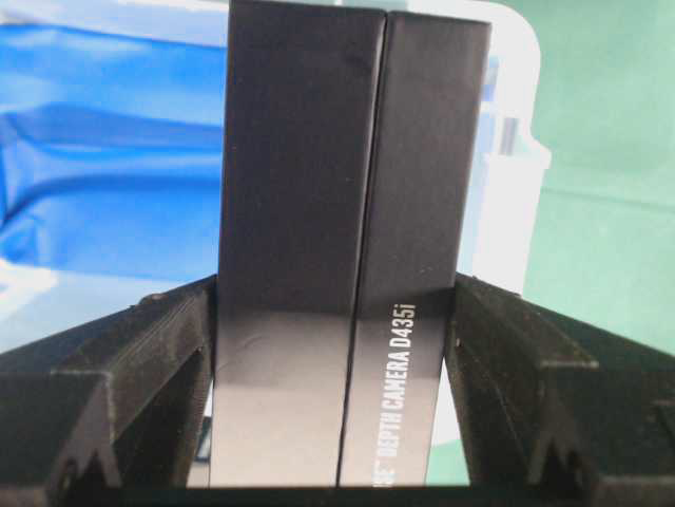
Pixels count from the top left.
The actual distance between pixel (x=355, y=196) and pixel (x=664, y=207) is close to 37.1 cm.
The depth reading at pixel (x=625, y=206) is 44.4 cm.
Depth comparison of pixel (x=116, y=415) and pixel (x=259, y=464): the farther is pixel (x=259, y=464).
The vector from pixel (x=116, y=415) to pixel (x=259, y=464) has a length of 6.4 cm.
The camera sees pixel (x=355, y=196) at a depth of 13.7 cm.
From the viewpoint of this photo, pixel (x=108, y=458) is 9.8 cm away.
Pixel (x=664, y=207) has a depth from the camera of 44.2 cm.
